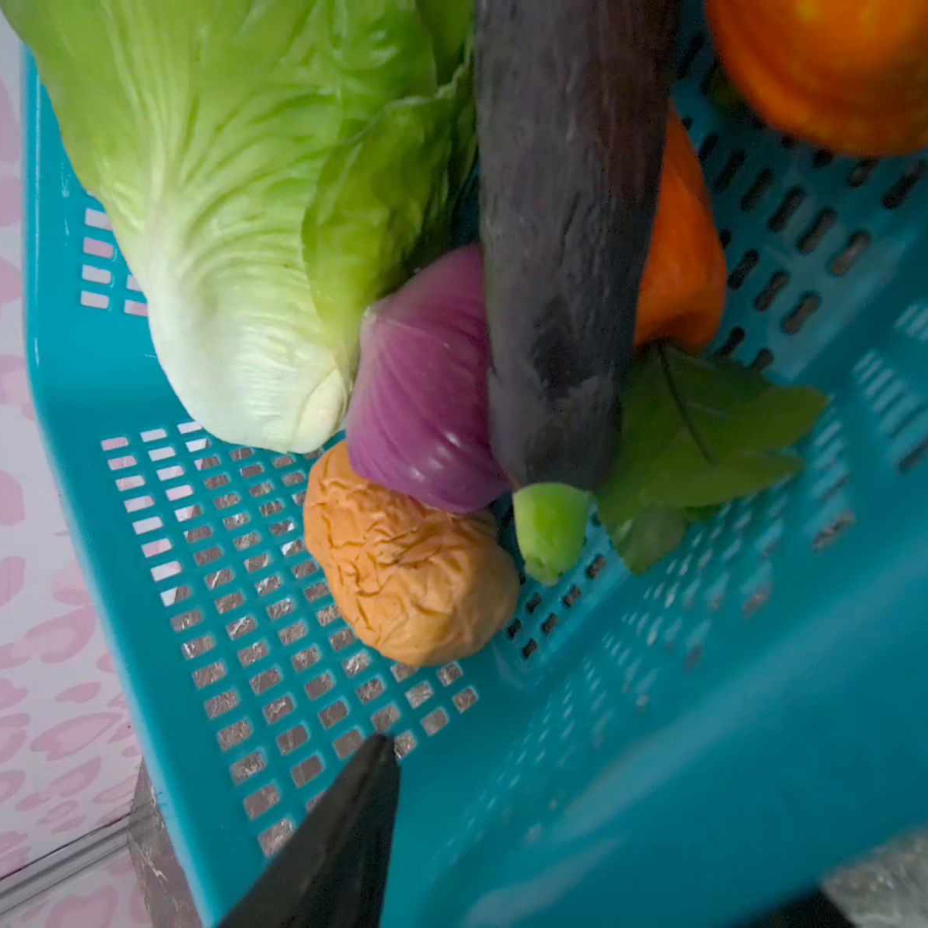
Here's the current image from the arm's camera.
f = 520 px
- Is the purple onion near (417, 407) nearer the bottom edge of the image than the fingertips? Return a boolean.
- false
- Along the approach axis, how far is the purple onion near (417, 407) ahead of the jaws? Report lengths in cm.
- 5.5 centimeters
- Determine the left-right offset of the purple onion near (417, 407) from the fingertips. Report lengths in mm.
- left: 25 millimeters
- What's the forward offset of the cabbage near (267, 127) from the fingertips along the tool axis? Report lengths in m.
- 0.076 meters
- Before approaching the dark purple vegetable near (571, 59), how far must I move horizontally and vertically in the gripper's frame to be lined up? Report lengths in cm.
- right: 0.8 centimeters, up: 10.5 centimeters
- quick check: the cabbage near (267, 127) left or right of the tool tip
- left
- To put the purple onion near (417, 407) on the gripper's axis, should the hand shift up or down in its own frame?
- up
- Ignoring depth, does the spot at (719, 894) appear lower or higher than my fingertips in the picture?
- lower
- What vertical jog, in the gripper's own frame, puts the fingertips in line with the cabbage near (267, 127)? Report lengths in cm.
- up: 9.8 centimeters
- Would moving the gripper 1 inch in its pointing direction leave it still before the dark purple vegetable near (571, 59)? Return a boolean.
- true
